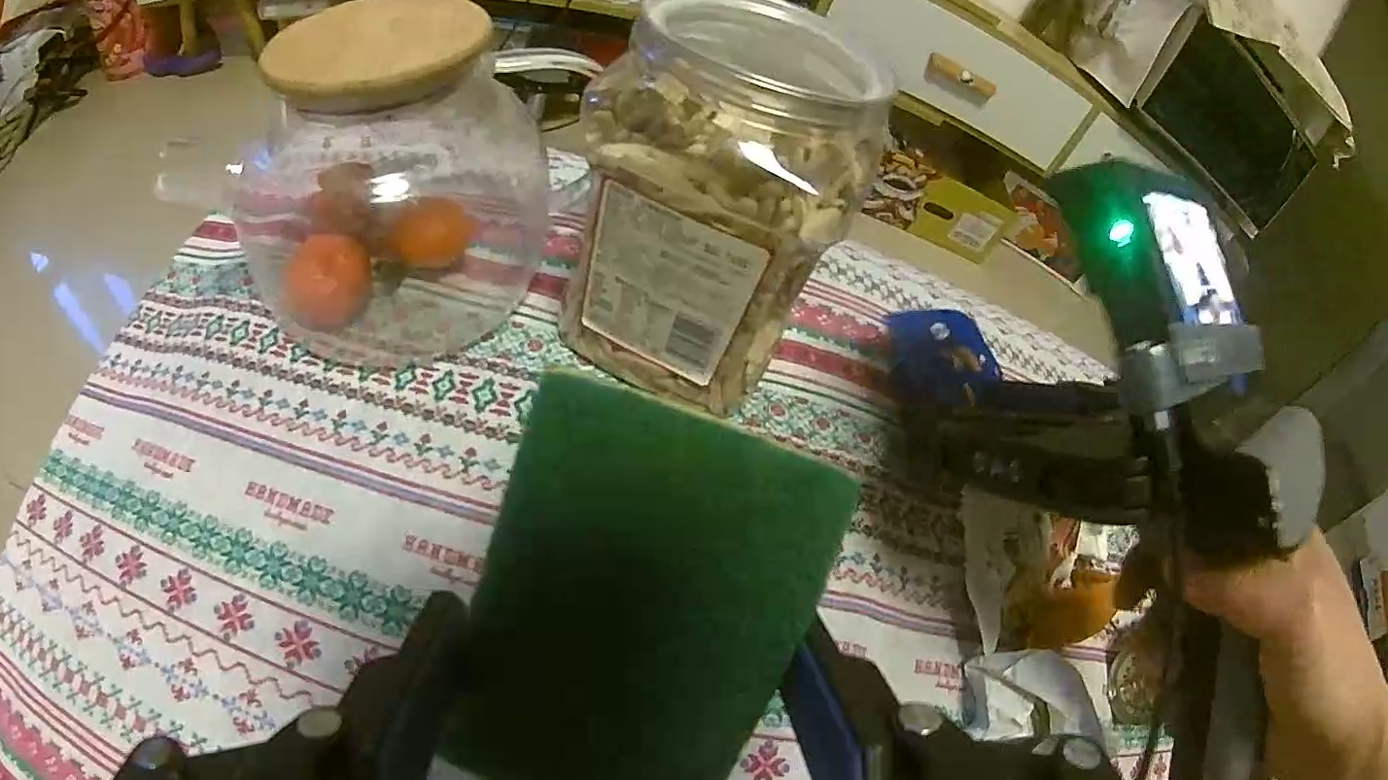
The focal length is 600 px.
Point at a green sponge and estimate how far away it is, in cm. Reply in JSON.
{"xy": [666, 548], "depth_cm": 9.3}
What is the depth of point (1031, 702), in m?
0.180
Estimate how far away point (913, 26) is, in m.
0.615
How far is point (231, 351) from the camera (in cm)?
22.5
